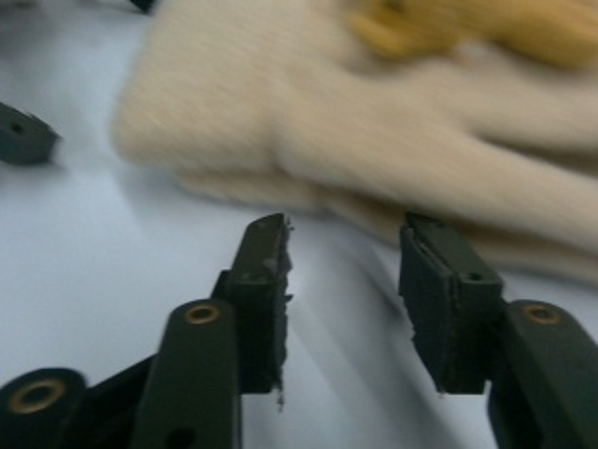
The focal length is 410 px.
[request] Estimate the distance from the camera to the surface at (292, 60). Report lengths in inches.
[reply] 4.6 inches
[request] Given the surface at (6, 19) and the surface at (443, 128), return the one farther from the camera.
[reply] The surface at (6, 19)
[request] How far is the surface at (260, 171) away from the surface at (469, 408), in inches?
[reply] 3.4 inches
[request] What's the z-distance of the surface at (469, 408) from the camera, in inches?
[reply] 4.0 inches
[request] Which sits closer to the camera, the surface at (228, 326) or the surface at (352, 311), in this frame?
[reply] The surface at (228, 326)
